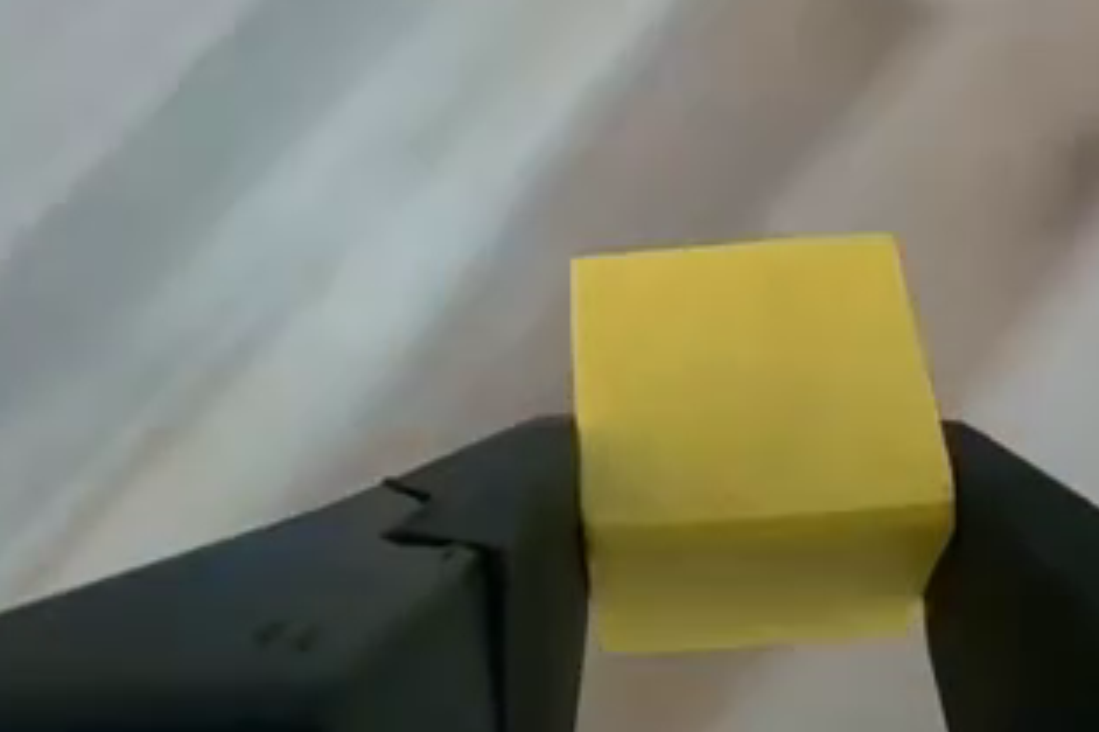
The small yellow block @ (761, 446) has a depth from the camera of 10 cm.
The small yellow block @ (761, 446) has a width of 3 cm.
